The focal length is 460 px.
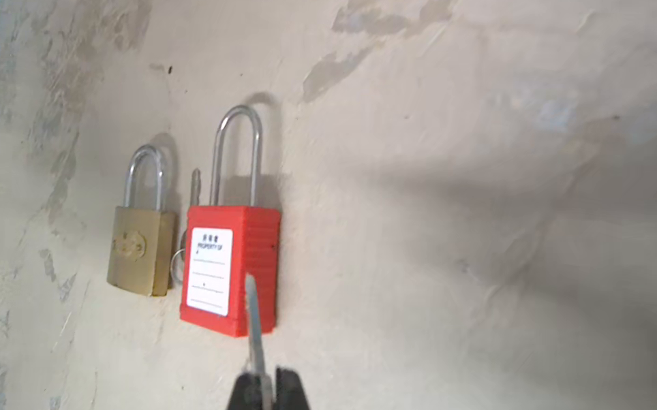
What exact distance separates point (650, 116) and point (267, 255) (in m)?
0.125

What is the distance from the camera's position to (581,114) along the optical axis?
128 millimetres

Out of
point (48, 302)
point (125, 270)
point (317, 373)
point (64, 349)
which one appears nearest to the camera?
point (317, 373)

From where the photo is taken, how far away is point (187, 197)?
0.229m

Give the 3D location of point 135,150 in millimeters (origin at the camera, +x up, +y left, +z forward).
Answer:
(31, 119, 266)

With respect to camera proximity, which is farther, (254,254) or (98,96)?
(98,96)

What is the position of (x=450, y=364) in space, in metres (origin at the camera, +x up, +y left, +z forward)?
(-0.042, -0.033, 0.146)

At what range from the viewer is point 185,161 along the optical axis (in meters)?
0.233

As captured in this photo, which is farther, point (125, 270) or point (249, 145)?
point (125, 270)

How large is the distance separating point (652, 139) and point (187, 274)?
0.160 meters

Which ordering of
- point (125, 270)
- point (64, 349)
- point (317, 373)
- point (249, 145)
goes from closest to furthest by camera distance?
1. point (317, 373)
2. point (249, 145)
3. point (125, 270)
4. point (64, 349)

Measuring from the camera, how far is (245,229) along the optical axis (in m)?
0.174

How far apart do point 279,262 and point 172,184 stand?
0.087 m

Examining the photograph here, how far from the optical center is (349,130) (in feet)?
0.564

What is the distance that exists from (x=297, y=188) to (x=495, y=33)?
88 millimetres

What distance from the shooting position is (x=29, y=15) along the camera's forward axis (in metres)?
0.429

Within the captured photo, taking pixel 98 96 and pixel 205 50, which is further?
pixel 98 96

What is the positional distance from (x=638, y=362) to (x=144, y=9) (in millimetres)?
290

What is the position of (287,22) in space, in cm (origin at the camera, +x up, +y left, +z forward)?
(7.6, 1.9, 19.6)

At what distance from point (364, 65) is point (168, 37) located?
0.471 feet

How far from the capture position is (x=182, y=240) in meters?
0.227

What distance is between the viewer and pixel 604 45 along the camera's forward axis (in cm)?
12.6

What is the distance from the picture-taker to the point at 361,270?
165 mm
